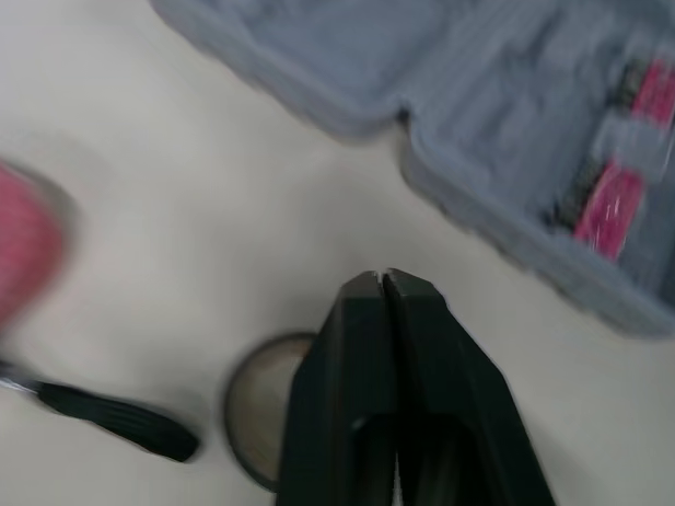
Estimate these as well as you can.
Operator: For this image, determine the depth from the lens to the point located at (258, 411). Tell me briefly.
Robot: Depth: 11.7 centimetres.
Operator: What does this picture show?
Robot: A blurry view past dark gripper jaws shows a pale surface with an open grey container holding pink-and-dark items, a rounded pink object, a black-handled tool and a round dark-rimmed object.
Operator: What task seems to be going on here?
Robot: Unclear, perhaps picking up or sorting small items.
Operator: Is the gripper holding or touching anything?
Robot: The jaws look closed, and nothing can be seen held between them.
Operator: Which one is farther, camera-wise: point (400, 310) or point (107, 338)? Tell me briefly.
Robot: Point (107, 338) is the more distant one.
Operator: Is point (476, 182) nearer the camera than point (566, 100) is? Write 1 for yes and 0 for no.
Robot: 1
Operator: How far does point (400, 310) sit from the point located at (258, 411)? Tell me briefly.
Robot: Looks like 6.3 centimetres.
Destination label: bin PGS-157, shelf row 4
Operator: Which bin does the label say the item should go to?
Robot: The item should go to bin PGS-157.
